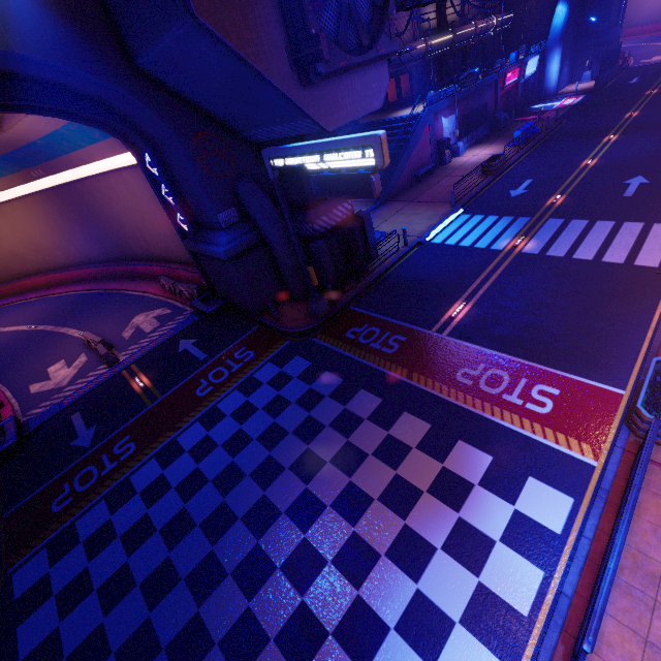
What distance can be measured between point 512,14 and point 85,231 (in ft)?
178

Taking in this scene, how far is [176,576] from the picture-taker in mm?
8523

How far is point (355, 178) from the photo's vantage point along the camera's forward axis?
955 cm

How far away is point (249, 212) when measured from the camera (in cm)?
1525

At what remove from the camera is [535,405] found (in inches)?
378

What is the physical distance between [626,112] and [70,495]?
1769 inches

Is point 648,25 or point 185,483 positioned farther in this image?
point 648,25

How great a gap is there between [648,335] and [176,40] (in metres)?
16.6

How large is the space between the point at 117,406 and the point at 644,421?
1832 centimetres

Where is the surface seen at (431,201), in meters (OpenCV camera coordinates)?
(7.09, -9.05, 23.27)

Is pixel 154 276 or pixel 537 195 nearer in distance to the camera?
pixel 537 195

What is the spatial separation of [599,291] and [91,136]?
25.2m

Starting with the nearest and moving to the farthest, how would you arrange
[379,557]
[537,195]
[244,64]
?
[379,557], [244,64], [537,195]

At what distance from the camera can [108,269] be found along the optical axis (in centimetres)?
2823

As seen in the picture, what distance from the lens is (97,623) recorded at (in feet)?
26.8

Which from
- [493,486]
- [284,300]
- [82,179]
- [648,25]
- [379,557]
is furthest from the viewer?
[648,25]

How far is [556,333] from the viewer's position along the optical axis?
11469 mm

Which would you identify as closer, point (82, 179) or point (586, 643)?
point (586, 643)

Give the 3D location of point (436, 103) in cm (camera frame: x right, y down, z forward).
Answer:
(858, -1838, 2680)

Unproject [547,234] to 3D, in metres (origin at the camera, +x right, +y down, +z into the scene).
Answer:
(10.80, -4.75, 16.42)

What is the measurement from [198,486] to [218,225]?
10736 millimetres

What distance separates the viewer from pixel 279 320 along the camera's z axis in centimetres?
1639

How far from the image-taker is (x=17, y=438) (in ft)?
46.5
